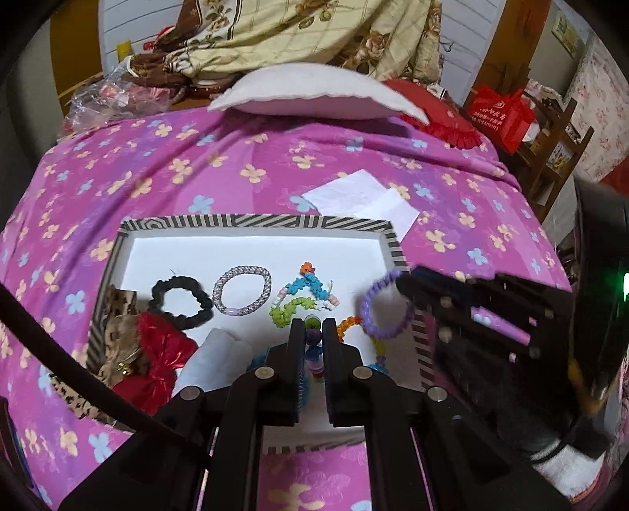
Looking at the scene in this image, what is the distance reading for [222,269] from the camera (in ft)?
0.82

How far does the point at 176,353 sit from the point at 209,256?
116 millimetres

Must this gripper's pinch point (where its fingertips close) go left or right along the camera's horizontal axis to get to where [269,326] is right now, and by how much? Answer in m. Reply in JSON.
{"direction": "left", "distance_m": 0.044}

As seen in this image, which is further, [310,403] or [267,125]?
[267,125]

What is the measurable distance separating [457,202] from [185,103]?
785mm

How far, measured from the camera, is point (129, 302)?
174mm

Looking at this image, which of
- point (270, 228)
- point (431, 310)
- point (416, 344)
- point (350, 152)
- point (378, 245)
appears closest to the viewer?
point (431, 310)

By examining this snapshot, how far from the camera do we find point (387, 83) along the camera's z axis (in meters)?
0.61

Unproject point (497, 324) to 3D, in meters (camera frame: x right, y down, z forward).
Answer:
(0.265, 0.089, 0.270)

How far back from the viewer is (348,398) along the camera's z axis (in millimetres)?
71

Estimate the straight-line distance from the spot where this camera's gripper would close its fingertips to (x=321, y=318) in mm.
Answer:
113

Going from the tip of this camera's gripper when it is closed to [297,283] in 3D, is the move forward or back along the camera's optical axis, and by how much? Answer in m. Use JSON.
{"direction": "forward", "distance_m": 0.120}

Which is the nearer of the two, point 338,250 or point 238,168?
point 338,250

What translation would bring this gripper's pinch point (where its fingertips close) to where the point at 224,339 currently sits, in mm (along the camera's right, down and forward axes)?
(-72, 26, 45)

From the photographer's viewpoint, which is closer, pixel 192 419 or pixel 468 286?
pixel 192 419

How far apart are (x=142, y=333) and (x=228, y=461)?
7.29 inches

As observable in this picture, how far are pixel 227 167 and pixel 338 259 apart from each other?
0.23 m

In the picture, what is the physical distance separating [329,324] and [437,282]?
8.5 centimetres

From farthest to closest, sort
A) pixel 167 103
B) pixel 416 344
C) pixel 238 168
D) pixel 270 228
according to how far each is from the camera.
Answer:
pixel 167 103 > pixel 238 168 > pixel 270 228 > pixel 416 344

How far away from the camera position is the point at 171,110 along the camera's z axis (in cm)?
50.5

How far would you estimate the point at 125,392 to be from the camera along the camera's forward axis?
0.13 meters

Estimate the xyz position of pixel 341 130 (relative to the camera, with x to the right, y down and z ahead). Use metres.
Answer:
(0.050, -0.249, 0.401)

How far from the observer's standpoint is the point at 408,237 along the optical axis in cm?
32.4

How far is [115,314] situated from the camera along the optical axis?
158 mm

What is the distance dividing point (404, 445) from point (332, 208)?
1.008ft

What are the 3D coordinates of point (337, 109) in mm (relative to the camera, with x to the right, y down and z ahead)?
(44, -294, 392)

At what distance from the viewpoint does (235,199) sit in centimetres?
31.3
